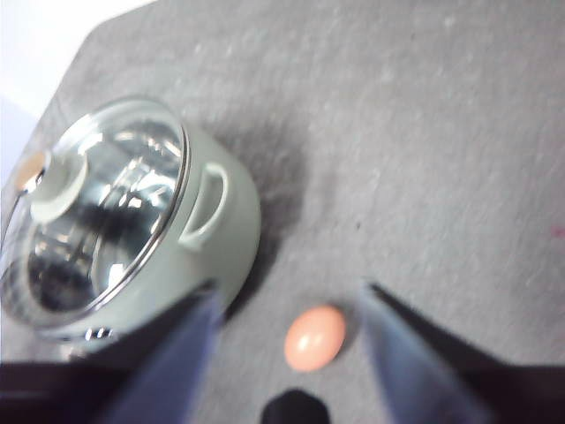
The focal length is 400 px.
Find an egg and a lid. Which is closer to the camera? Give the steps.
Egg: pixel (314, 339), depth ≈ 32.2 cm
Lid: pixel (97, 200), depth ≈ 44.3 cm
Depths: 32.2 < 44.3
Closer: egg
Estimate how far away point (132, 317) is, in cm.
32.5
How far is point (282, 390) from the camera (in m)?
0.352
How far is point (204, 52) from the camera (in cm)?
65.9
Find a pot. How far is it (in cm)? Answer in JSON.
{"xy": [138, 211], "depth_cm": 46.4}
